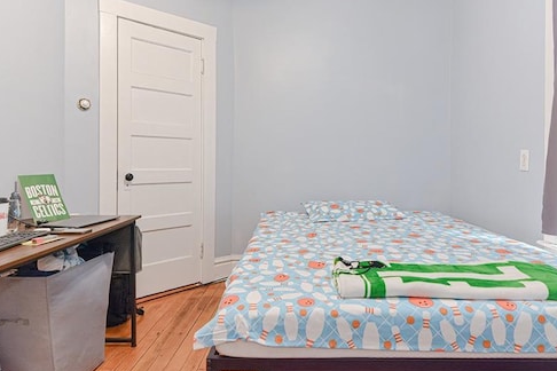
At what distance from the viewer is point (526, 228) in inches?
81.6

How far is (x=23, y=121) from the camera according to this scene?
2067 millimetres

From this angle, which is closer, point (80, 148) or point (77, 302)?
point (77, 302)

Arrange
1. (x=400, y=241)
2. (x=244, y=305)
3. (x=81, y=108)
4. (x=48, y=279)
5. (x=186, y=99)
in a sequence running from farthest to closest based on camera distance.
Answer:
(x=186, y=99)
(x=81, y=108)
(x=400, y=241)
(x=48, y=279)
(x=244, y=305)

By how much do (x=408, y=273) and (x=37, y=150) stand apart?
213 cm

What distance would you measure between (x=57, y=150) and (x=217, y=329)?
182cm

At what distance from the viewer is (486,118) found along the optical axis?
8.18 feet

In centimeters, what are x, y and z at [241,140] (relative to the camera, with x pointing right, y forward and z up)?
(-33, 324, 40)

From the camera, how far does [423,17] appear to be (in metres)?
3.08

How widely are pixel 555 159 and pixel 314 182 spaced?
188cm

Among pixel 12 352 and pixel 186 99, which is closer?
pixel 12 352

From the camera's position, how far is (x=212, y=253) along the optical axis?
315 centimetres

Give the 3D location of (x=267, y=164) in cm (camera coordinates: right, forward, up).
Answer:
(-9, 324, 19)

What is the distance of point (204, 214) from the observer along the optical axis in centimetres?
309

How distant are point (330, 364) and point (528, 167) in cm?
163

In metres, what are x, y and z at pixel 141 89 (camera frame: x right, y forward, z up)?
(-1.01, 2.69, 0.71)

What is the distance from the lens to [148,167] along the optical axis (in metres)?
2.76

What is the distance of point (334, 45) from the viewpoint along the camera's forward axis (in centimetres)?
314

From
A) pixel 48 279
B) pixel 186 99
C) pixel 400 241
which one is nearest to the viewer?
pixel 48 279

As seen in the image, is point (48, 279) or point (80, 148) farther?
point (80, 148)

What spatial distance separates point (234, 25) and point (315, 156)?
1352mm

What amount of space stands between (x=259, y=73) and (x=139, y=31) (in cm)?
102

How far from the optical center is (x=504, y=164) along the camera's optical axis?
229cm
